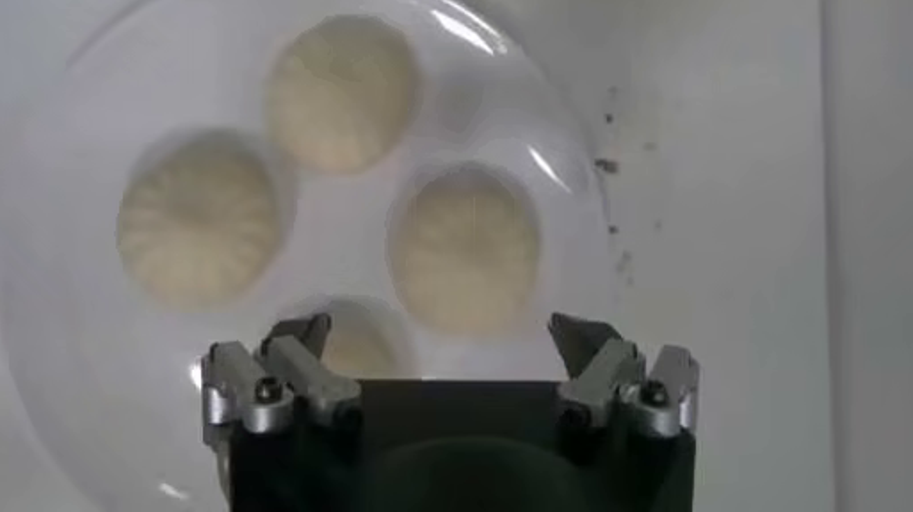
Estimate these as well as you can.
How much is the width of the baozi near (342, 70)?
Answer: 75 mm.
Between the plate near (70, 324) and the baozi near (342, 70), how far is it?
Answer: 188 mm.
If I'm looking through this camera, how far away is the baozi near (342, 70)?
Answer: 311 mm.
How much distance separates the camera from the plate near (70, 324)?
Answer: 288 mm.
